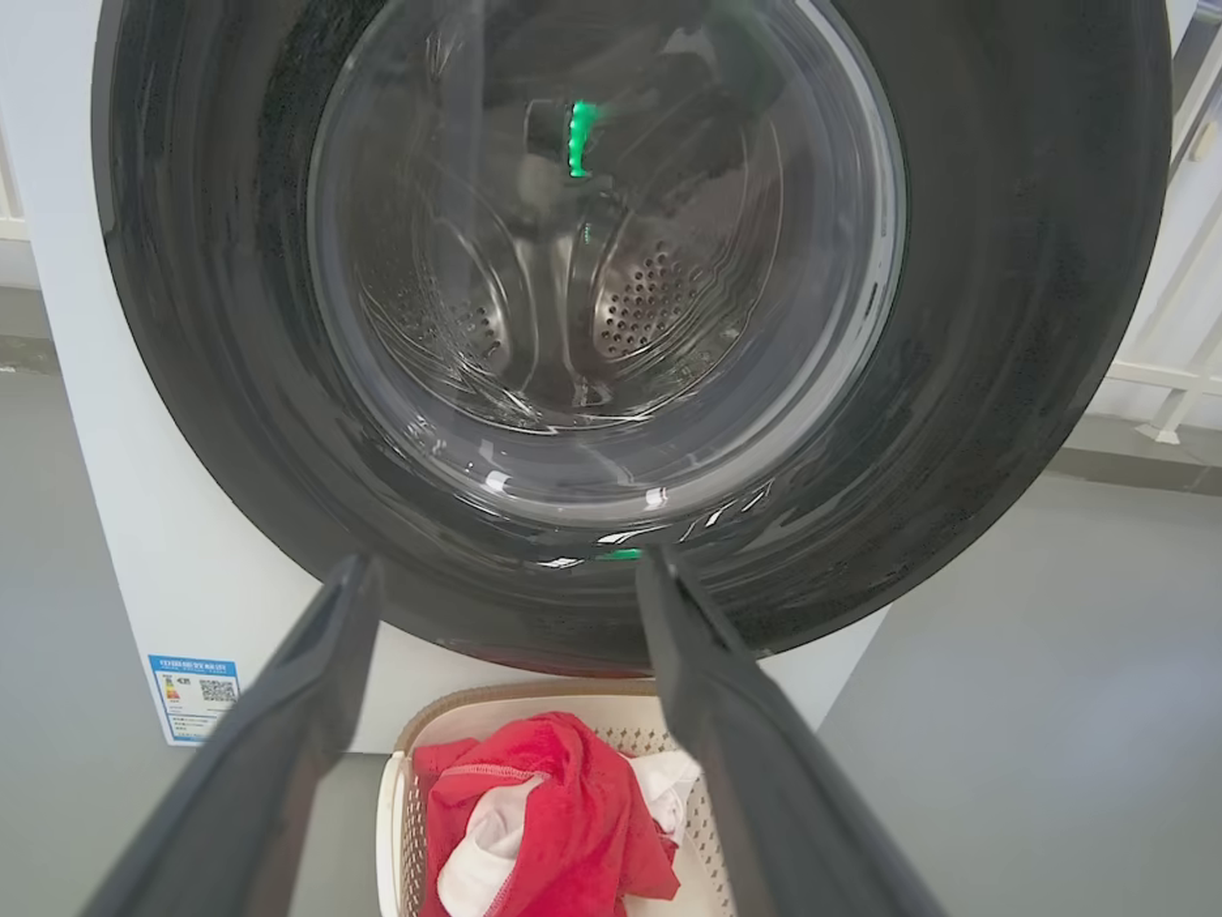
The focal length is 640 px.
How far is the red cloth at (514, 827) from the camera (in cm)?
42.0
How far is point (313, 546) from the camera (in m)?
0.392
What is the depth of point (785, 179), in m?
0.332
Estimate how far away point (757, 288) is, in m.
0.367
